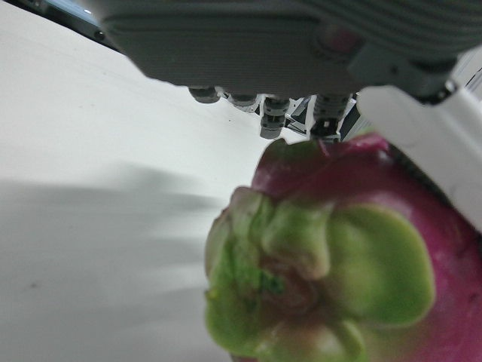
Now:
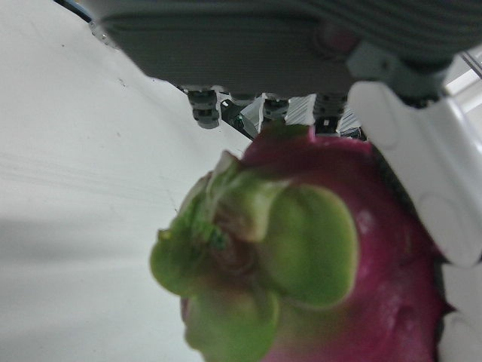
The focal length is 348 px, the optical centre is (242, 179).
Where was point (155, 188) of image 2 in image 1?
hidden
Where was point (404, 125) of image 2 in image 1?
moved
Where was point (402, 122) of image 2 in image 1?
moved
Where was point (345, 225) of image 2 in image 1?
moved
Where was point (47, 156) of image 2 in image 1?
hidden
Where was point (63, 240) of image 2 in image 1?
hidden
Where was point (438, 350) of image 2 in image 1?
out of view
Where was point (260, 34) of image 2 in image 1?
on the gripper
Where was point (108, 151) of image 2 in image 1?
hidden
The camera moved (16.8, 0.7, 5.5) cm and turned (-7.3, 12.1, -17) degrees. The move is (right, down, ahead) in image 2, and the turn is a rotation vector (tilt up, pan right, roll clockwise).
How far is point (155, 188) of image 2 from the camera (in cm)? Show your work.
In image 1: hidden, so can't triangulate
Depth by eye ≈ 52.4 cm
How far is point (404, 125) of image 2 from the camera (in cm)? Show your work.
In image 1: it moved, so can't triangulate
Depth by eye ≈ 7.5 cm
